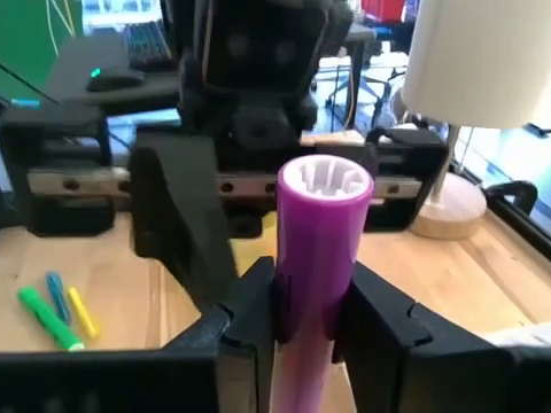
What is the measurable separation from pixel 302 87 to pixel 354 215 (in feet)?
0.350

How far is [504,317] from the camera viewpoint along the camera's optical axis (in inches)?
16.29

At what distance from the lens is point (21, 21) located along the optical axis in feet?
8.540

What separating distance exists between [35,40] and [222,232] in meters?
3.354

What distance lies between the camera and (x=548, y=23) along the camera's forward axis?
1.170 ft

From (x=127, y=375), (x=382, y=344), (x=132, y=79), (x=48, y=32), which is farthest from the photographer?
(x=48, y=32)

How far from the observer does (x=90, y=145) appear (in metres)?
0.143

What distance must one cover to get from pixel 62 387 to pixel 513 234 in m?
0.609

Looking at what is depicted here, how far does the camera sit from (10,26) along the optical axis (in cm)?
259.9

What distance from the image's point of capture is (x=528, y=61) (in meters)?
0.378

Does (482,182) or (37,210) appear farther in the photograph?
(482,182)

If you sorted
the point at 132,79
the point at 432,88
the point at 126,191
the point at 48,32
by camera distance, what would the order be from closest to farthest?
the point at 126,191 < the point at 432,88 < the point at 132,79 < the point at 48,32

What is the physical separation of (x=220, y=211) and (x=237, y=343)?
0.223 feet

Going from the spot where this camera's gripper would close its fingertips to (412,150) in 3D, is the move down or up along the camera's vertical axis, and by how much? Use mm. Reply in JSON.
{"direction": "up", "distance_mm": 44}

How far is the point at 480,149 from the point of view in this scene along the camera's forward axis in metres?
2.660

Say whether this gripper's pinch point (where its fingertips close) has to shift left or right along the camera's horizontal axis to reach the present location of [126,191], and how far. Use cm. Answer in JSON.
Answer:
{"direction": "left", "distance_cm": 6.9}

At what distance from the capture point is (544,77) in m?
0.397

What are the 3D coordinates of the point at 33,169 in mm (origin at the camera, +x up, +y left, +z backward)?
(14, 90, -136)

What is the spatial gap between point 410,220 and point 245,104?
105mm

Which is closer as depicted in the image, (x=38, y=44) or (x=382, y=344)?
(x=382, y=344)

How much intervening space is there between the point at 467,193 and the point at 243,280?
55.0 centimetres

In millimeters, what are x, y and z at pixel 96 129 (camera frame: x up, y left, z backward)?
(28, 64, -132)

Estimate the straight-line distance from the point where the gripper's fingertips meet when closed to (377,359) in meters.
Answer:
0.042

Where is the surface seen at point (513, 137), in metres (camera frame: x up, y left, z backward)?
(0.524, -1.793, -2.781)

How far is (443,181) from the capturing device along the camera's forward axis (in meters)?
0.545

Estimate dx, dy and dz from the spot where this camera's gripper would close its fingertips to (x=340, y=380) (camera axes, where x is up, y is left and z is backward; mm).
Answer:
(-149, -52, -247)

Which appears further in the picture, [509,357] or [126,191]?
[126,191]
